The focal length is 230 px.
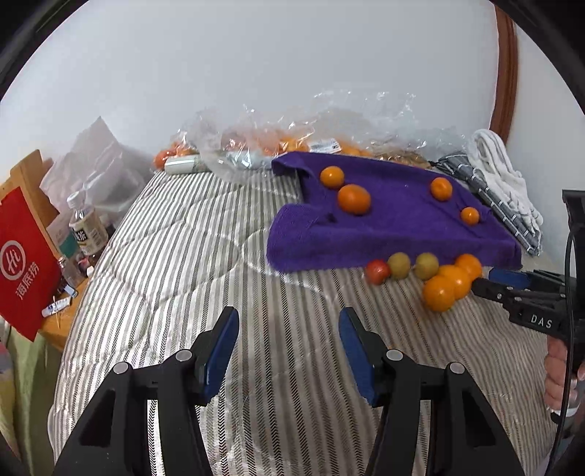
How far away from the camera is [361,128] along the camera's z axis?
1.288 ft

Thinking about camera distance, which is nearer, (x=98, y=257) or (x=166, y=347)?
(x=166, y=347)

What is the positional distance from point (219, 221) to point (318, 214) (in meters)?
0.119

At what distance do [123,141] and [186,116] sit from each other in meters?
0.184

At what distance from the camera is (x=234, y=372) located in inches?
5.18

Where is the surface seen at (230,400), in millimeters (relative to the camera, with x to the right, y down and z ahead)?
(-37, 92, 116)

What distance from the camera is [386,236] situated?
187mm

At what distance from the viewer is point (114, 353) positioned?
12.3 centimetres

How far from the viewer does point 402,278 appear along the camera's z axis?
19.2cm

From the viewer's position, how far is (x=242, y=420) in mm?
107

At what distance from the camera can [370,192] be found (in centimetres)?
31.1

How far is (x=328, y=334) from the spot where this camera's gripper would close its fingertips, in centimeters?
4.6

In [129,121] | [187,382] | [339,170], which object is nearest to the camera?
[187,382]

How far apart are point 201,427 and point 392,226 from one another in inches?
10.74

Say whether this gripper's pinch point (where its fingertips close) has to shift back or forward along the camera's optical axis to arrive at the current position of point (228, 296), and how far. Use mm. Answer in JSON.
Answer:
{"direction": "forward", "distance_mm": 46}

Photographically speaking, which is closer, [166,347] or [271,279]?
[166,347]

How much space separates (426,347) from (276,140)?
0.353 metres

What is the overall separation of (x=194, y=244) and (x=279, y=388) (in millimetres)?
162

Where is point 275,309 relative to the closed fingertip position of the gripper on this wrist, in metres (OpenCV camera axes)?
(-0.010, 0.008, 0.040)

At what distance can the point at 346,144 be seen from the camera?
38.7 centimetres

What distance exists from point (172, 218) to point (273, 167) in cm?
16.2

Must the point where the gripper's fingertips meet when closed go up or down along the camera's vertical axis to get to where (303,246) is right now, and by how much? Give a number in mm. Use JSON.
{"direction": "up", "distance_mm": 41}

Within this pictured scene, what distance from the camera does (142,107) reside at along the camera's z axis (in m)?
0.347

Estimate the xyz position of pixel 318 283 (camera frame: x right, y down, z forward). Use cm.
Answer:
(2.5, 2.5, 19.1)

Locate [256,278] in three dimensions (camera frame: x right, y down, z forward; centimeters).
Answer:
(-2.8, 2.1, 19.2)

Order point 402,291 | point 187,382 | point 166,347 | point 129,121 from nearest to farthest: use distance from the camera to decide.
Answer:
point 187,382 < point 166,347 < point 402,291 < point 129,121

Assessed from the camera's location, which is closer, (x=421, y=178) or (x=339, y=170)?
(x=339, y=170)
